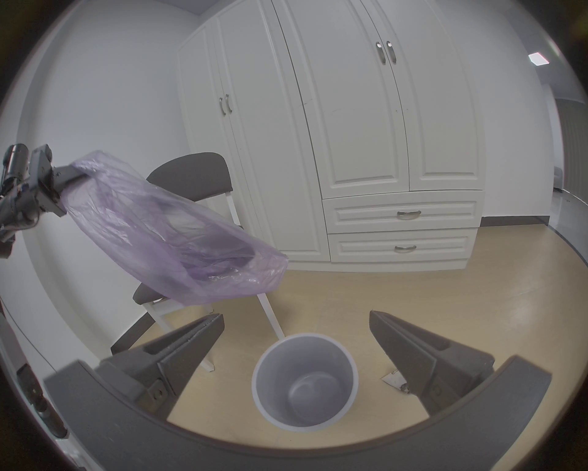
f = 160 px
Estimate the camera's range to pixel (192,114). 0.737 metres
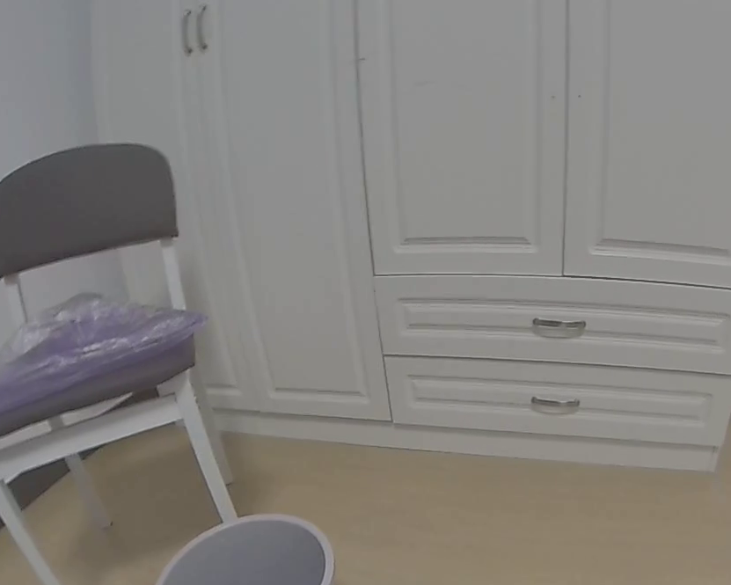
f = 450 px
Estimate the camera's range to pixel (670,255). 0.750 metres
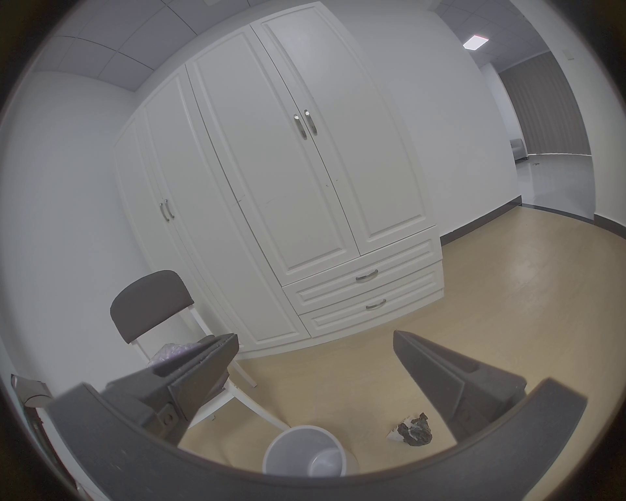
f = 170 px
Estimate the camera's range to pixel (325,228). 0.711 metres
